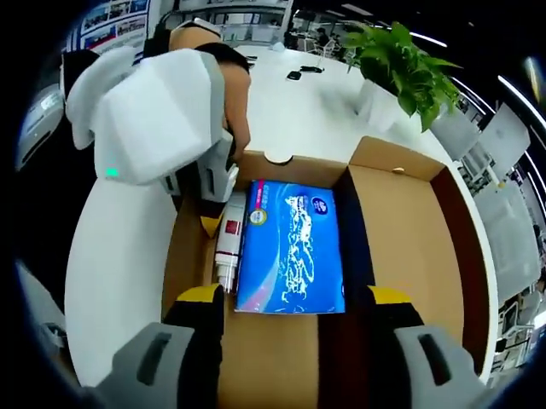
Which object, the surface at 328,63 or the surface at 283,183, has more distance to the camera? the surface at 328,63
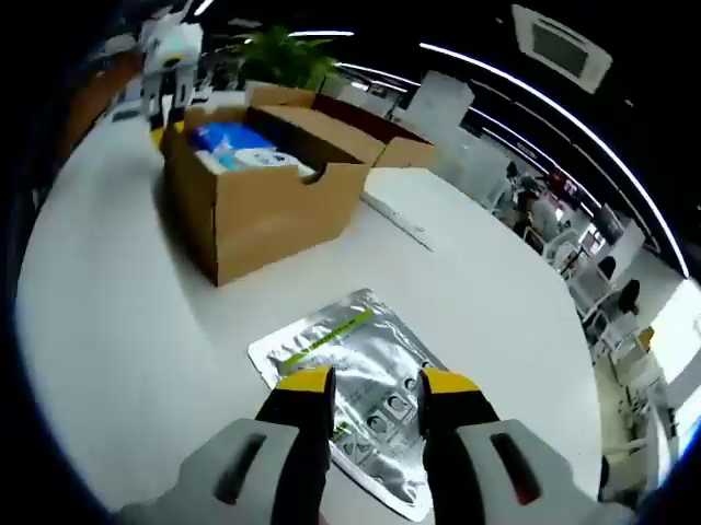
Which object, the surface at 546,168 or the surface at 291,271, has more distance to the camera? the surface at 546,168
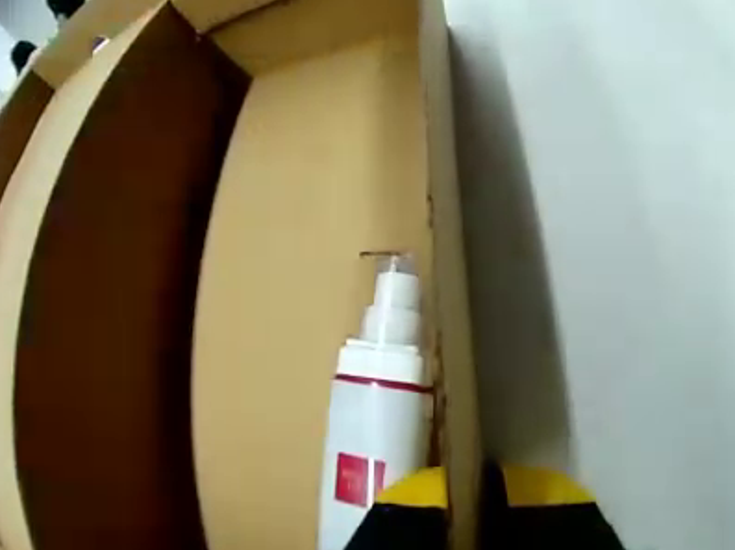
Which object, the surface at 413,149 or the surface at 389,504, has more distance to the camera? the surface at 413,149
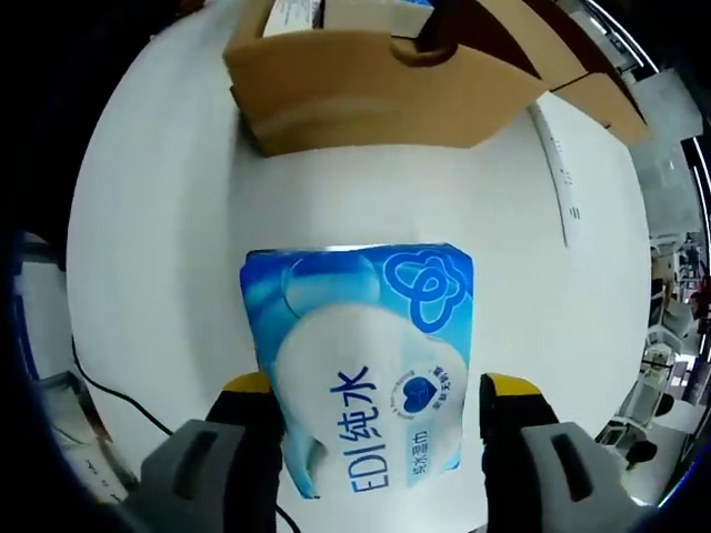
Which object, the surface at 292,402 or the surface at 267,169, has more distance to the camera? the surface at 267,169
